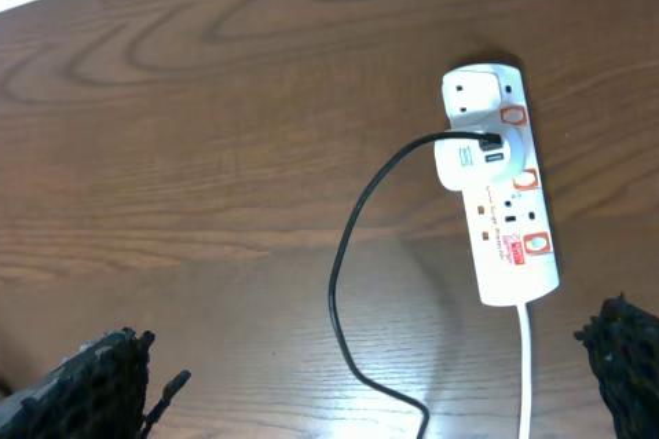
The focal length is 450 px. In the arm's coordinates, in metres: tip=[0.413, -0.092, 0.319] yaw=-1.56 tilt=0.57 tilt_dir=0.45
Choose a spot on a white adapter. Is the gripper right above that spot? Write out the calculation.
White adapter: at (491, 171)
Spot straight below the gripper: (447, 258)
Offset right in the image ≈ 0.038 m
Offset up in the image ≈ 0.073 m
Image right, in the arm's axes = (cos(yaw), sin(yaw)) = (cos(-1.56), sin(-1.56)) = (0.011, -1.000)
Image up, in the arm's axes = (-sin(yaw), cos(yaw)) = (1.000, 0.011)
Move = offset right · image right + offset up · image up = 0.038 · (0.011, -1.000) + 0.073 · (1.000, 0.011) = (0.073, -0.037) m
New position = tip + move = (0.413, -0.092) + (0.073, -0.037) = (0.486, -0.129) m
Distance to move = √(0.073² + (-0.037)²) = 0.082 m
Lined up (within 0.02 m)? 0.082 ≥ 0.02, so no
